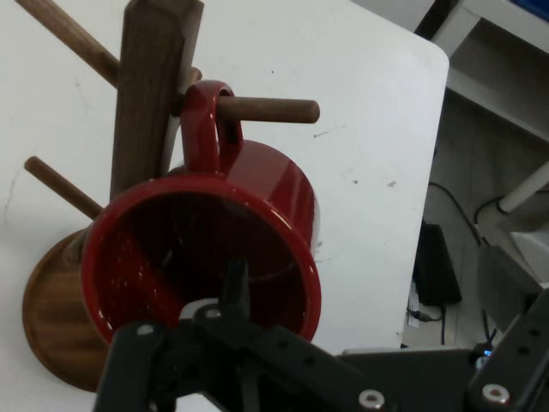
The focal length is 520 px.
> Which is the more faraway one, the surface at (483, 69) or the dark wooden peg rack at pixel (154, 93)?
the surface at (483, 69)
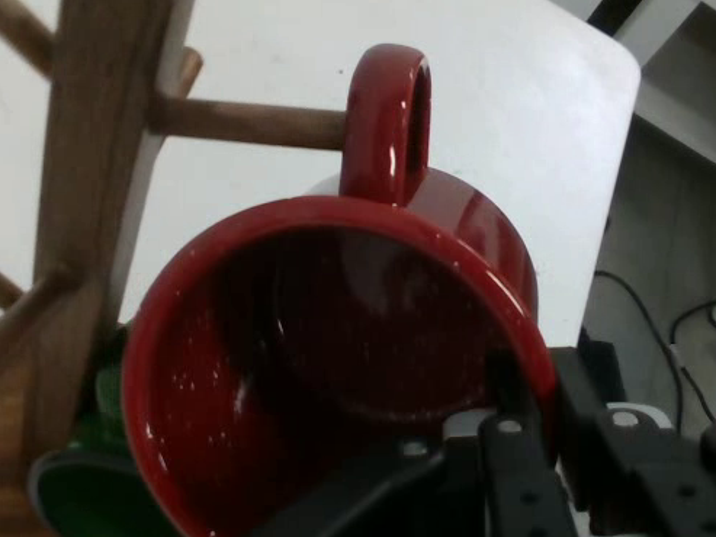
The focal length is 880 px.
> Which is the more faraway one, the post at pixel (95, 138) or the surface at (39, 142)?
the surface at (39, 142)
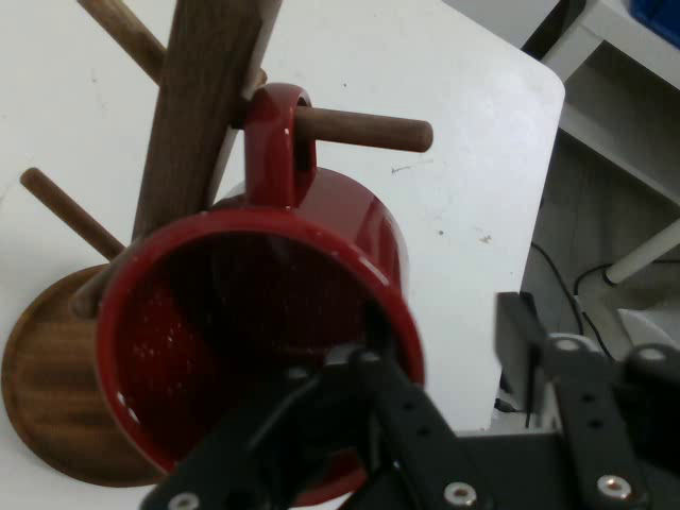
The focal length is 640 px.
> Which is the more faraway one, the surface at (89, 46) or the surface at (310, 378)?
the surface at (89, 46)
